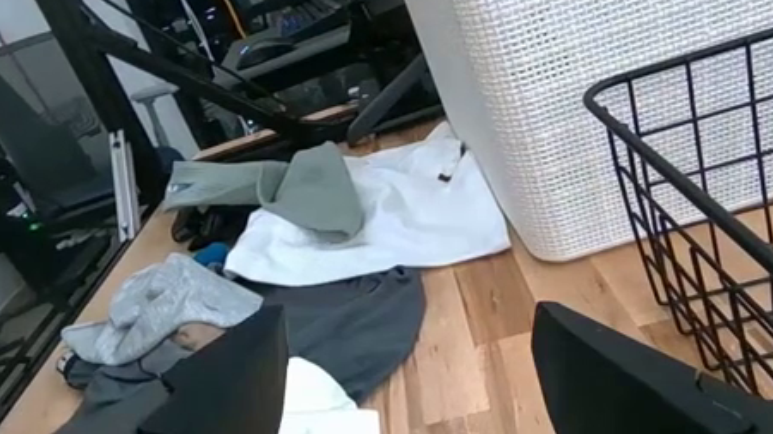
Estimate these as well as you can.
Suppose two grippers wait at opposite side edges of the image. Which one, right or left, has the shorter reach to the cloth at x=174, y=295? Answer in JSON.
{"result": "left"}
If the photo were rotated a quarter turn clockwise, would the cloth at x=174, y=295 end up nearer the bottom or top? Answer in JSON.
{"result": "top"}
